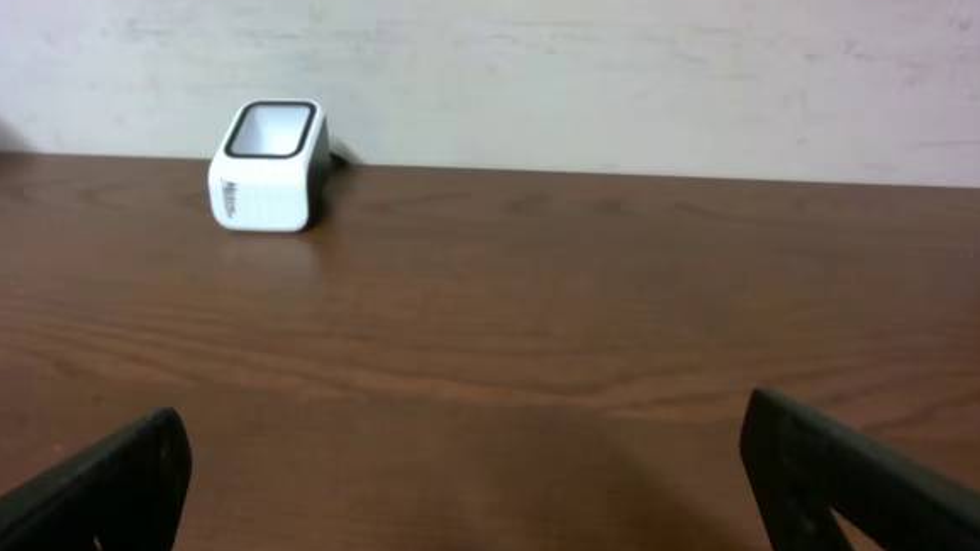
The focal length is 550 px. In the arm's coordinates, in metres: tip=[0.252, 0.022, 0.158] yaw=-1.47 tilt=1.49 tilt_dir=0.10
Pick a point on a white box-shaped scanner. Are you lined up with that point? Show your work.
White box-shaped scanner: pixel (272, 160)
Going straight down, the gripper lands: below the image
Error right in the image ≈ -0.158 m
Error up in the image ≈ 0.381 m
Image right, in the arm's axes = (cos(yaw), sin(yaw)) = (cos(-1.47), sin(-1.47)) = (0.101, -0.995)
Image up, in the arm's axes = (-sin(yaw), cos(yaw)) = (0.995, 0.101)
Move = error right · image right + error up · image up = -0.158 · (0.101, -0.995) + 0.381 · (0.995, 0.101) = (0.363, 0.196) m
Goal = tip + move = (0.252, 0.022) + (0.363, 0.196) = (0.615, 0.218) m
Length of the move = √(0.363² + 0.196²) = 0.413 m
Lined up (within 0.02 m)? 0.413 ≥ 0.02, so no
